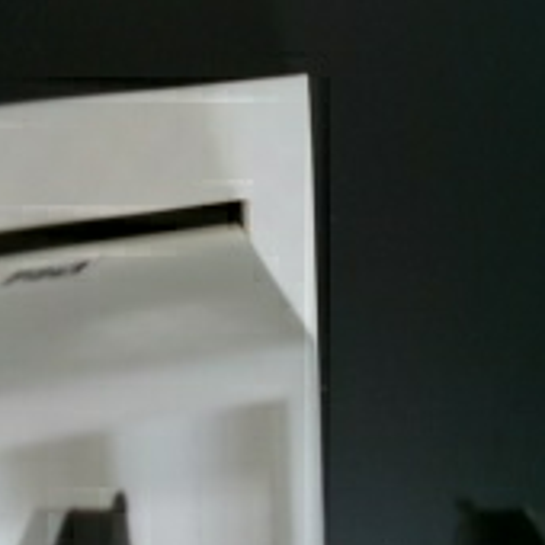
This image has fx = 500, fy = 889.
From pixel (x=360, y=463), how far is the dark table seen at (x=472, y=213)? No need to be exact. Answer: Around 7 centimetres, point to point.
I'd like to know the distance between pixel (x=318, y=20) and pixel (x=171, y=49). No need to be exact. Answer: Approximately 5 centimetres.
